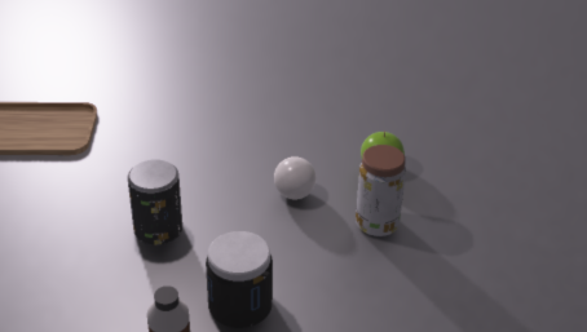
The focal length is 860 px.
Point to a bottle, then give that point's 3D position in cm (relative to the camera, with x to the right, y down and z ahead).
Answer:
(168, 328), at (-15.3, 19.9, 105.5)

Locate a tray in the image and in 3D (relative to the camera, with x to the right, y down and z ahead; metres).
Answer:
[30, 128], at (-0.461, -0.066, 1.491)

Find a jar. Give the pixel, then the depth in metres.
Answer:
(380,190), 1.237 metres

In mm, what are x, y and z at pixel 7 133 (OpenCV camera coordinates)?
(-497, -56, 1478)

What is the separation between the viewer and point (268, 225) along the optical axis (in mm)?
1314

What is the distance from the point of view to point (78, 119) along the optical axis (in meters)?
1.51

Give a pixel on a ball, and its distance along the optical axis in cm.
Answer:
(295, 177), 131.9 cm

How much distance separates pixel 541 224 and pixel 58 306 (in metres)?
0.73

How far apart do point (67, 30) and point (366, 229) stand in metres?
0.84

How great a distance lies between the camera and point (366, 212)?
1.27 metres

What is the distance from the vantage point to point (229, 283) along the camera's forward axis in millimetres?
1100

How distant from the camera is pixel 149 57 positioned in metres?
1.69

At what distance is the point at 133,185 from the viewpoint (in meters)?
1.21

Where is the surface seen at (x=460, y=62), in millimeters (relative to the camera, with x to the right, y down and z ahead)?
(332, -205, 1698)

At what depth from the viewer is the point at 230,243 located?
113.2 cm

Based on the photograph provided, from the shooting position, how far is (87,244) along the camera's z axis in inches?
50.08
